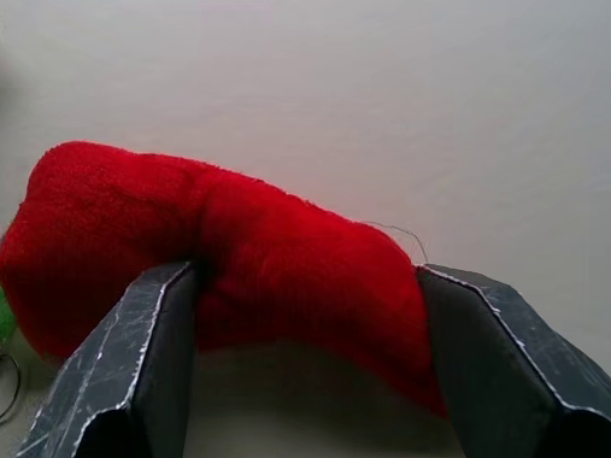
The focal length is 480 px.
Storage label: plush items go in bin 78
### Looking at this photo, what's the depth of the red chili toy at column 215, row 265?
~9.4 cm

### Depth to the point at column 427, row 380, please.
~9.2 cm

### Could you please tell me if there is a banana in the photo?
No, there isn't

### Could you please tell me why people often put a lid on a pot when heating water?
A lid keeps the heat in, so the water warms up faster.

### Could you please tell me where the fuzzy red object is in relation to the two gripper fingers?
Between the two fingers

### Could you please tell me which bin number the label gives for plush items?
Bin 78

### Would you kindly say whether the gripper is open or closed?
The gripper is open, with its fingers spread apart.

